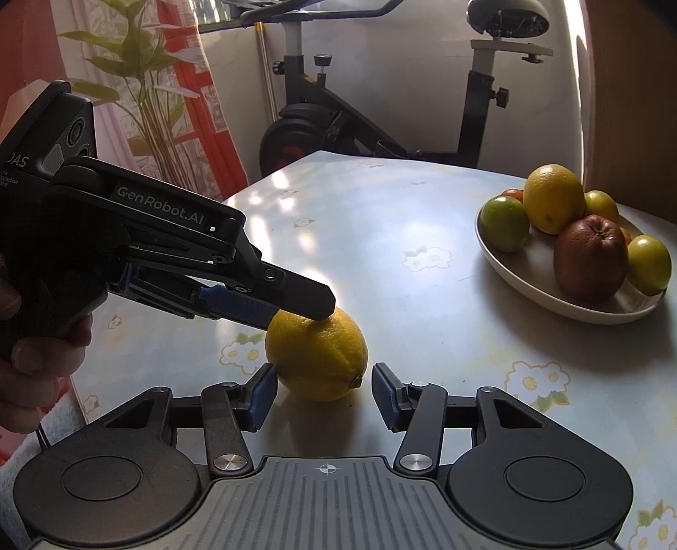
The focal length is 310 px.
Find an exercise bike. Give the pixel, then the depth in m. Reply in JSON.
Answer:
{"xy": [322, 123], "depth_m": 0.887}

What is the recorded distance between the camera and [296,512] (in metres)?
0.045

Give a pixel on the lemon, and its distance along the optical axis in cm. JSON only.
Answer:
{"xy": [317, 356], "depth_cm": 13.0}

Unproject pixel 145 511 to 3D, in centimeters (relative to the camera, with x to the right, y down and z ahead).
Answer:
(-3.1, 3.7, 3.9)

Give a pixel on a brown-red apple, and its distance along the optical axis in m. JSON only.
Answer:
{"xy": [590, 262], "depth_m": 0.157}

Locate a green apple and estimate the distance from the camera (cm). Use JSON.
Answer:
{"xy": [506, 224], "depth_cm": 22.4}

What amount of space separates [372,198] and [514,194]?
0.593 feet

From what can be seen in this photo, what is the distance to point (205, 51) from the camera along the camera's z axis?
0.892 m

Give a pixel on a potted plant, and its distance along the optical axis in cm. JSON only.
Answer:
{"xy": [144, 85], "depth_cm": 54.4}

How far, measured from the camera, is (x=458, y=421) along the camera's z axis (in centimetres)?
8.6

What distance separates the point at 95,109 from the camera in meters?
0.475

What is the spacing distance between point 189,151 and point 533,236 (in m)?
0.791

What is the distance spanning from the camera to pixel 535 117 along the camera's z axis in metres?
0.706

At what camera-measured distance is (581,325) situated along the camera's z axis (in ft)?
0.564

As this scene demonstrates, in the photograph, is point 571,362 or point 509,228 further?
point 509,228

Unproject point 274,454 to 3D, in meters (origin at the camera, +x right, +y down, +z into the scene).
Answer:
(-0.029, 0.090, 0.164)

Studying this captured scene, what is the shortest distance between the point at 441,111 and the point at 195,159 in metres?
0.804

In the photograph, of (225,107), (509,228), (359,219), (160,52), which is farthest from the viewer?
(225,107)

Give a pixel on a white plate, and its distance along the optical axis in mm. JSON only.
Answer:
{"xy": [529, 292], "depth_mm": 184}

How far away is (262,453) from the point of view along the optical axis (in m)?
0.165

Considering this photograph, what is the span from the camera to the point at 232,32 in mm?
930

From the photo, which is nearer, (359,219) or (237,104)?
(359,219)

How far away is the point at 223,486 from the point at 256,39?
1.538m
